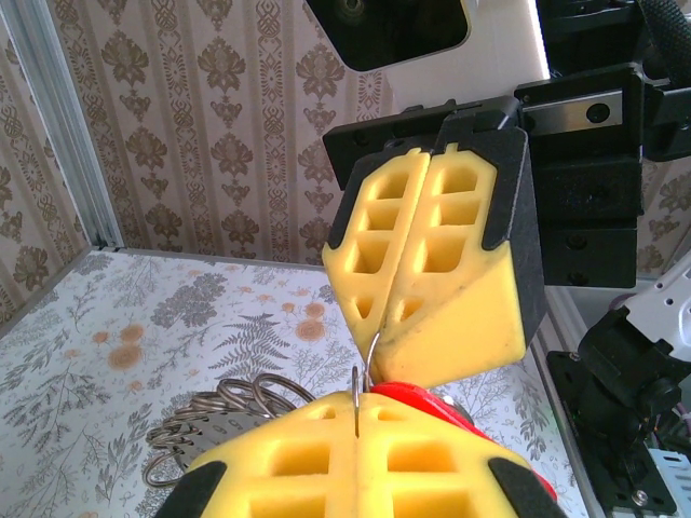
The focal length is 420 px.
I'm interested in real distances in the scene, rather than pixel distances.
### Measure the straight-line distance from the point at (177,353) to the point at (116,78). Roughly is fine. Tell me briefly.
approx 16 in

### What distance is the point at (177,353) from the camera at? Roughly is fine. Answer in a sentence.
That's 21 in.

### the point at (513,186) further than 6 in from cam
no

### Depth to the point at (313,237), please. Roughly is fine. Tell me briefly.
Depth: 29 in.

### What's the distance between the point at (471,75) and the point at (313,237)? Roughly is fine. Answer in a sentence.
I get 24 in.

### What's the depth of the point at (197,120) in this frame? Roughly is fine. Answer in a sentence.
It's about 25 in away.

